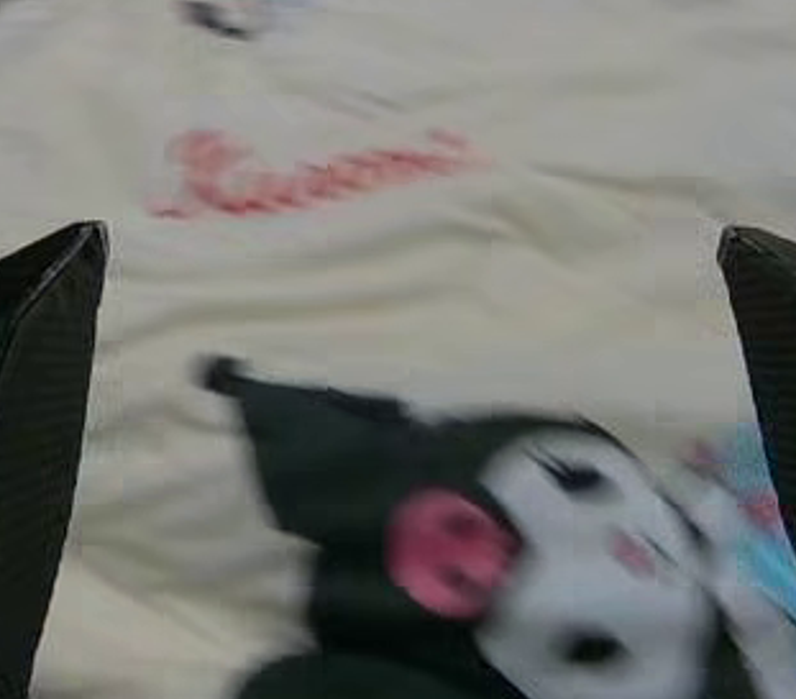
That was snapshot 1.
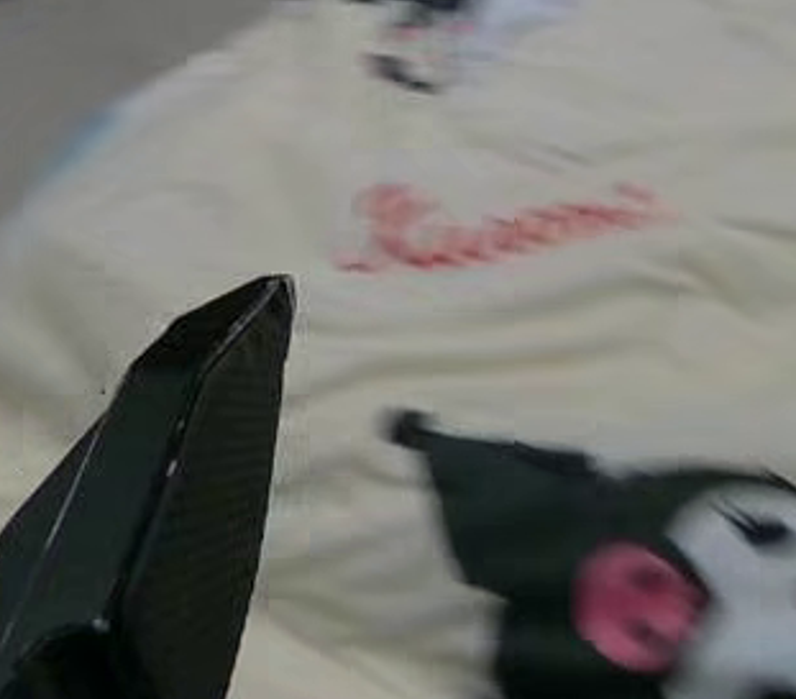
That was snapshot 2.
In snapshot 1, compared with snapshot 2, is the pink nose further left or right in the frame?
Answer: left
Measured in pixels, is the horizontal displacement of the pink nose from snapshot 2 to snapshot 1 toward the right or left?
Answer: left
